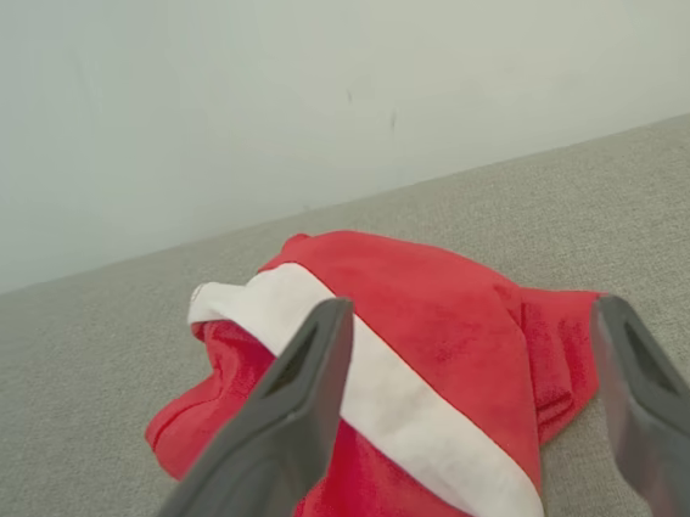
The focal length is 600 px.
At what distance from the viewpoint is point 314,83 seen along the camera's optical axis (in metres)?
0.57

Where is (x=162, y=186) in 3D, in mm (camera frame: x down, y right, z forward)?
(-73, -178, 653)

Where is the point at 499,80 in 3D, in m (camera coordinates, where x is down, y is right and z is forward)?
(-0.169, 0.144, 0.546)

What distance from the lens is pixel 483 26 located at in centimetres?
52.0

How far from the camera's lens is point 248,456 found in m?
0.08

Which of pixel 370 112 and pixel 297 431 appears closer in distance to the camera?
pixel 297 431

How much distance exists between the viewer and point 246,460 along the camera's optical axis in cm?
7.8

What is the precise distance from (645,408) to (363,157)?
0.55 meters

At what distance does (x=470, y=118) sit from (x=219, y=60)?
23.4 centimetres

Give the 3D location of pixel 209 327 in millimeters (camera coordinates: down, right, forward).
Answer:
(25, -46, 228)

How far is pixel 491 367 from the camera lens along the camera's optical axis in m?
0.20

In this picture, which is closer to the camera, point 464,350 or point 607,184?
point 464,350

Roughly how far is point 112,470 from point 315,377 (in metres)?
0.24

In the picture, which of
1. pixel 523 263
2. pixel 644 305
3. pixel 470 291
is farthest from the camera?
pixel 523 263

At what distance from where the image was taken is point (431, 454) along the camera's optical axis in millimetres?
189

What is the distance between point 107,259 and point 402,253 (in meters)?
0.54

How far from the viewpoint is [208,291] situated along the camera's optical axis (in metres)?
0.24

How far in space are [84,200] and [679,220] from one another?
0.58m

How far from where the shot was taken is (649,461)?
74mm

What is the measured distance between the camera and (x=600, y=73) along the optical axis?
1.731 feet

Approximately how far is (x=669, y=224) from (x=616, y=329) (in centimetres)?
24.5

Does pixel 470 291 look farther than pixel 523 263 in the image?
No

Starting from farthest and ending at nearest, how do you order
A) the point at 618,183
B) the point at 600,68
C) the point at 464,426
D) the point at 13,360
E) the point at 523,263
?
the point at 600,68 → the point at 13,360 → the point at 618,183 → the point at 523,263 → the point at 464,426
